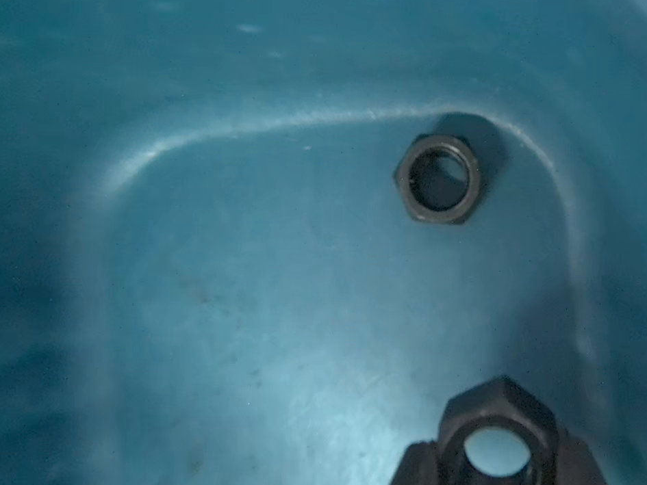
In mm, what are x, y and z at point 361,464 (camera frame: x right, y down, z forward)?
(12, 56, 132)

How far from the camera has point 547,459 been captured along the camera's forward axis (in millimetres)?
81

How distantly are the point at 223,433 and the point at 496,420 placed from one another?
0.276ft

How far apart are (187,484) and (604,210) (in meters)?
0.132

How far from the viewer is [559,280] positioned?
11.1cm

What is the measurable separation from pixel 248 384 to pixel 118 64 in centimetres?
8.0

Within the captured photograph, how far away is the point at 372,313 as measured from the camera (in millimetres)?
130

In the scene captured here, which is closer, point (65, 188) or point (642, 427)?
point (642, 427)

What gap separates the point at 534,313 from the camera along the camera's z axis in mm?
114

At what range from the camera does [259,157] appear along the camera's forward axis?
140 millimetres

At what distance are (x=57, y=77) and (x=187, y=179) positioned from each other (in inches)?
1.51

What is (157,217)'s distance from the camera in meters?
0.151

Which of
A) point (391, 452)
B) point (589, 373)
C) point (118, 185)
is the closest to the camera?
point (589, 373)

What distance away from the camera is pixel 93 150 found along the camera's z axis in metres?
0.141

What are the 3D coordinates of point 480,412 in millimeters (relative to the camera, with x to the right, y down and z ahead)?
(30, 31, 88)

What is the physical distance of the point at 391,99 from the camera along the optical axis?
12.1cm

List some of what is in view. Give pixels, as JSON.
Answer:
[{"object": "black nut", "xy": [498, 462]}]

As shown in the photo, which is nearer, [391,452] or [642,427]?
[642,427]
